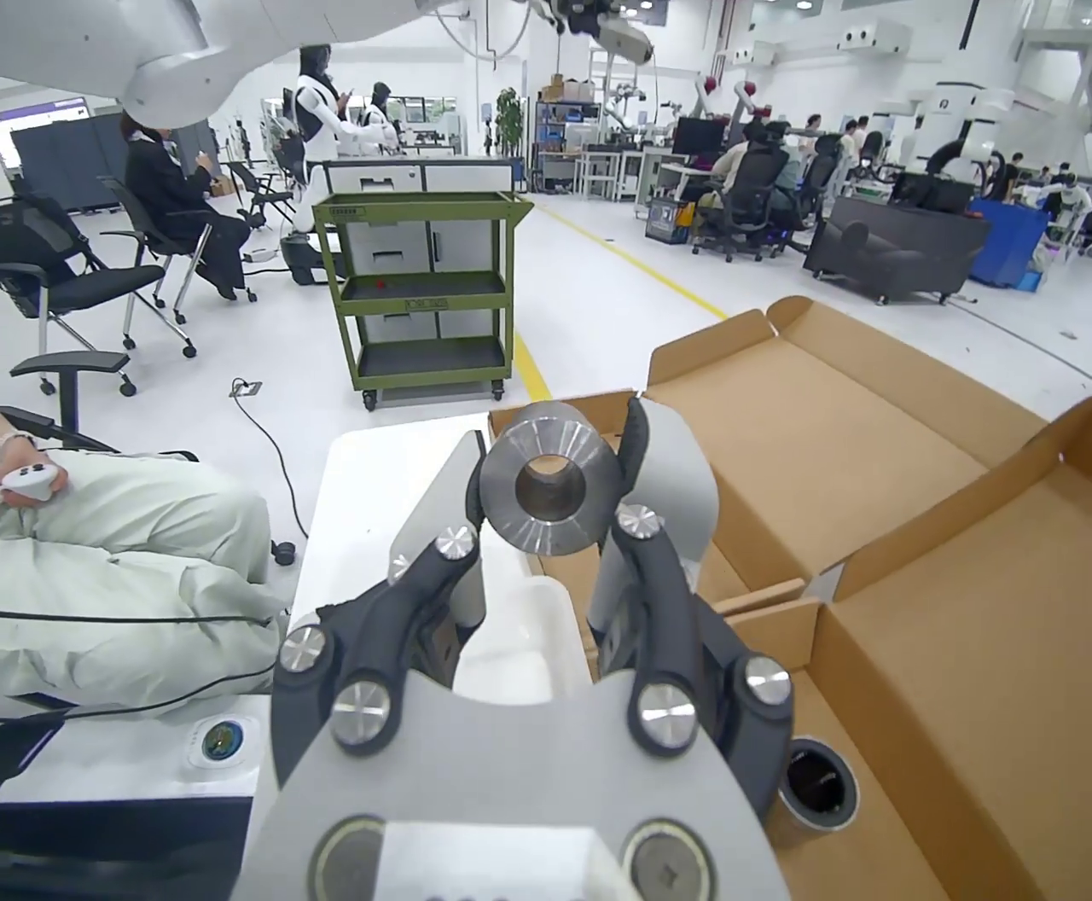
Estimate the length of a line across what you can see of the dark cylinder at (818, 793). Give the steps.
True span ~ 5.4 cm
Endpoints: (803, 841), (833, 749)
Apparent span = sqrt((833 - 803)**2 + (841 - 749)**2) = 97 px
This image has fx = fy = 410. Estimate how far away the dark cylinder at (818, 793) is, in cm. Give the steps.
Depth = focal length * true span / apparent span = 410 * 5.4 / 97 = 22.8 cm
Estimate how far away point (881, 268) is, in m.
2.57
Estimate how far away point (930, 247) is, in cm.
245.2
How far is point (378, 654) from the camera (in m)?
0.07
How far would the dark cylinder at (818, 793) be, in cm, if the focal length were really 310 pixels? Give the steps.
Depth = focal length * true span / apparent span = 310 * 5.4 / 97 = 17.3 cm
